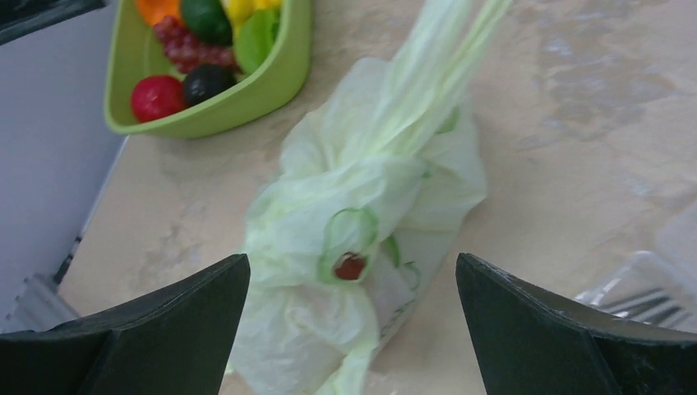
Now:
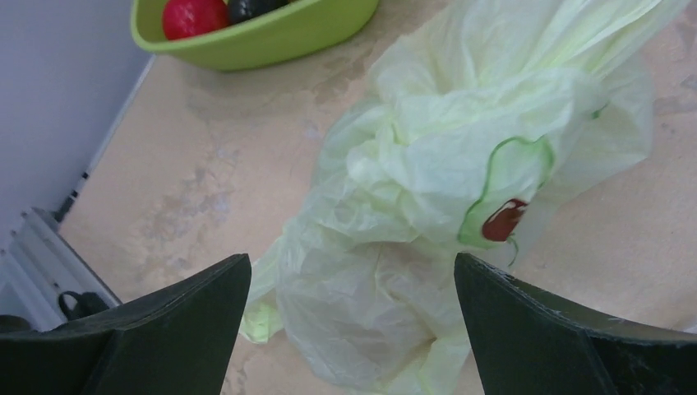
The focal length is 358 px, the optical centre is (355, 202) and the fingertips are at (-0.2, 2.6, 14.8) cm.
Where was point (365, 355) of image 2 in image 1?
[284, 374]
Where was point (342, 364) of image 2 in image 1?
[271, 382]
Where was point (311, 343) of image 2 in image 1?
[247, 368]
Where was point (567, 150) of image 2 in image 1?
[404, 205]
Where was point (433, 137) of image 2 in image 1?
[296, 214]
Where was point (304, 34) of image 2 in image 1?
[247, 107]
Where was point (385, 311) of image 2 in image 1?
[292, 338]
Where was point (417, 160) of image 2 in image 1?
[283, 230]
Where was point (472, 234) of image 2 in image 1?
[333, 279]
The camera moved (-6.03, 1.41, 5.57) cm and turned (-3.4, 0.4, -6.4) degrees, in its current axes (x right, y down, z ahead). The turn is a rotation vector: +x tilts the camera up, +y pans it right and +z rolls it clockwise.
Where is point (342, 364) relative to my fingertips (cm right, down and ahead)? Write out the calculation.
Match in image 1: (271, 382)
Lens distortion: small
Without the rotation = (271, 382) rotated by (3.4, -0.4, 6.4) degrees = (253, 346)
Disparity in x = 253 − 342 = -89 px
Pixels from centre = 253 − 355 = -102 px
Depth = (focal length × move right − pixels from centre × move ahead) ÷ disparity = (358 × (-6.03) − (-102) × 5.57) ÷ (-89) = (-2158.74 − (-568.14)) ÷ (-89) = -1590.6 ÷ (-89) = 17.9 cm
Right of the camera = (x − centre x) × depth ÷ focal length = (342 − 355) × 17.9 ÷ 358 = -0.7 cm
Down from the camera = (y − centre y) × depth ÷ focal length = (364 − 202) × 17.9 ÷ 358 = 8.1 cm
Offset = (right, down, depth) − fingertips = (-0.7, 8.1, 17.9) − (-0.2, 2.6, 14.8) = (-0.5, 5.5, 3.1) cm
Between the fingers? no
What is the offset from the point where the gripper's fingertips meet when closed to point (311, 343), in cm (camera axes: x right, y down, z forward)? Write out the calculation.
Match in image 1: (247, 368)
Lens distortion: small
Without the rotation = (247, 368) rotated by (3.4, -0.4, 6.4) degrees = (231, 330)
Disparity in x = 231 − 311 = -80 px
Pixels from centre = 231 − 355 = -124 px
Depth = (focal length × move right − pixels from centre × move ahead) ÷ disparity = (358 × (-6.03) − (-124) × 5.57) ÷ (-80) = (-2158.74 − (-690.68)) ÷ (-80) = -1468.06 ÷ (-80) = 18.4 cm
Right of the camera = (x − centre x) × depth ÷ focal length = (311 − 355) × 18.4 ÷ 358 = -2.3 cm
Down from the camera = (y − centre y) × depth ÷ focal length = (343 − 202) × 18.4 ÷ 358 = 7.2 cm
Offset = (right, down, depth) − fingertips = (-2.3, 7.2, 18.4) − (-0.2, 2.6, 14.8) = (-2.1, 4.6, 3.6) cm
Between the fingers? no
